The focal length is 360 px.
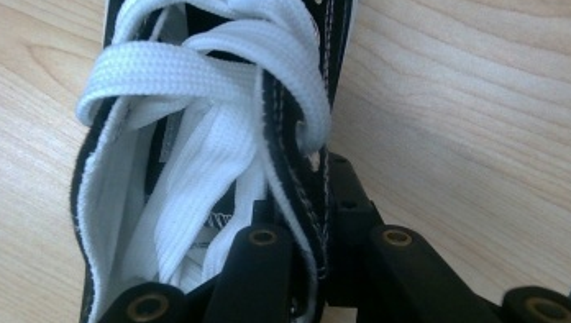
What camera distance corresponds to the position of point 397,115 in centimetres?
15.0

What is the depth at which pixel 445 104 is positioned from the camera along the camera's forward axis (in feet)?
0.49

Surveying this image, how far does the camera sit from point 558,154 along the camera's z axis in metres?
0.15

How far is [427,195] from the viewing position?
0.15m

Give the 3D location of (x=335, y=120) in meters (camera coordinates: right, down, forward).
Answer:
(0.021, -0.017, 0.150)

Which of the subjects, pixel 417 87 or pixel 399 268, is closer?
pixel 399 268

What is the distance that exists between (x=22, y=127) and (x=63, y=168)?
0.03m

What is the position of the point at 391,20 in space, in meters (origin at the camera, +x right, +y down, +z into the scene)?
(0.044, -0.059, 0.151)

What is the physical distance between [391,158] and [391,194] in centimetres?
1.5

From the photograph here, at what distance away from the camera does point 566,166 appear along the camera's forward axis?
15.2 cm

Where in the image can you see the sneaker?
(197, 92)

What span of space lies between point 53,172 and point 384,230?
5.36 inches

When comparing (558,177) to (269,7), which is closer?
(269,7)

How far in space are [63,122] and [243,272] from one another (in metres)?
0.12

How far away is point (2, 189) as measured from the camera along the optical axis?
0.14 m

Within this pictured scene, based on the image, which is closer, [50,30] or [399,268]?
[399,268]

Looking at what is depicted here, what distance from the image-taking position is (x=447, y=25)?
151 millimetres

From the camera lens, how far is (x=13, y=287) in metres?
0.14
